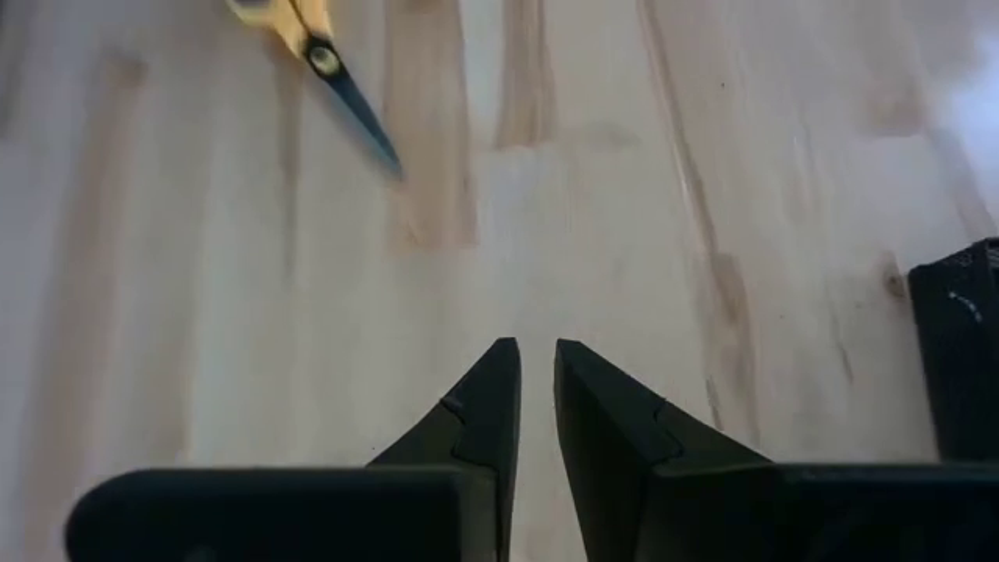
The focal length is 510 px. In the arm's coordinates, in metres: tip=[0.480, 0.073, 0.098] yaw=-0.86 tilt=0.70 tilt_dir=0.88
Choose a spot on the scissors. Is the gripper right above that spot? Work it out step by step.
Scissors: pixel (289, 24)
Spot straight below the gripper: (558, 408)
Error right in the image ~ -0.134 m
Error up in the image ~ 0.196 m
Image right, in the arm's axes = (cos(yaw), sin(yaw)) = (cos(-0.86), sin(-0.86)) = (0.652, -0.758)
Image up, in the arm's axes = (-sin(yaw), cos(yaw)) = (0.758, 0.652)
Move = error right * image right + error up * image up = -0.134 * (0.652, -0.758) + 0.196 * (0.758, 0.652) = (0.061, 0.229) m
Goal = tip + move = (0.480, 0.073) + (0.061, 0.229) = (0.541, 0.302) m
Length of the move = sqrt(0.061**2 + 0.229**2) = 0.237 m
Lined up (within 0.02 m)? 0.237 >= 0.02, so no
